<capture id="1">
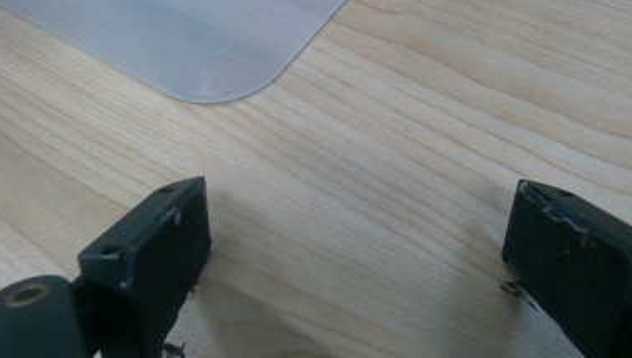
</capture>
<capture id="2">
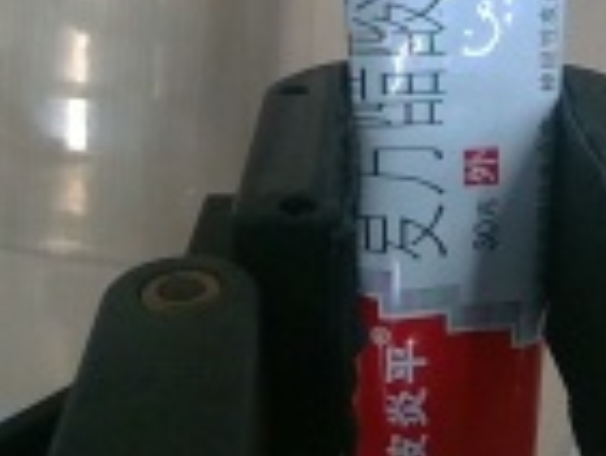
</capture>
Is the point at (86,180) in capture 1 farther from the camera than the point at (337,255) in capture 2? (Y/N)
Y
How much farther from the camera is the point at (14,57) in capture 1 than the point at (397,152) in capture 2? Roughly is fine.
6 centimetres
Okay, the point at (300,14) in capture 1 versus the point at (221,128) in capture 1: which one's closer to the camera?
The point at (221,128) in capture 1
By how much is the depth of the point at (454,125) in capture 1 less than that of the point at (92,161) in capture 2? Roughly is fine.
12 centimetres
